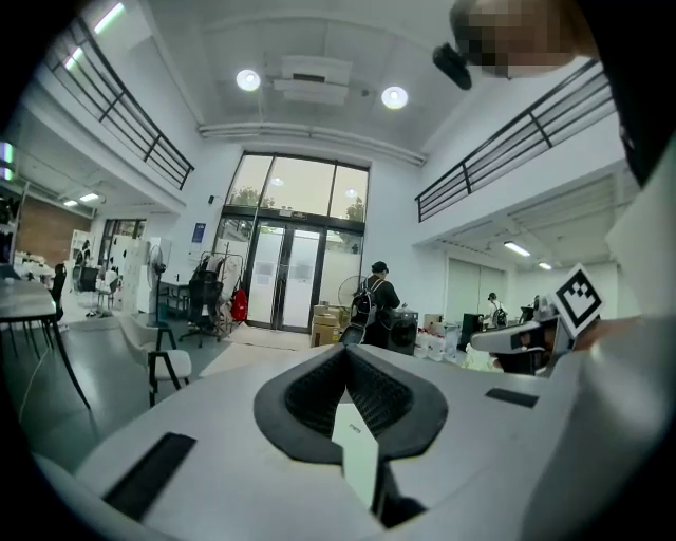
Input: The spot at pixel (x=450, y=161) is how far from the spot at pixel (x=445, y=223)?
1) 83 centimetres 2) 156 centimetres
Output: 2
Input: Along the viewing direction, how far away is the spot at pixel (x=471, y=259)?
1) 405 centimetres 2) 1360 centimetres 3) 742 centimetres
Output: 1
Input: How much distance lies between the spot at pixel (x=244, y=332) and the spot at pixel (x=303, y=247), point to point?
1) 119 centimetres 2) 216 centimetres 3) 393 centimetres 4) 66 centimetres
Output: 2
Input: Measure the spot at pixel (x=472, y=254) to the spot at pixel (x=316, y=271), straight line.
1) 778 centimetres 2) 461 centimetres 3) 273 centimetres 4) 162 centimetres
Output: 2
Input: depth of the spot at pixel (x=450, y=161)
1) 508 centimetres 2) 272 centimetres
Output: 2
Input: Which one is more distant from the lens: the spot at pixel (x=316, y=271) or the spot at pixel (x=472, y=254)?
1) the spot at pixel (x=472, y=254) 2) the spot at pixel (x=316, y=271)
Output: 1
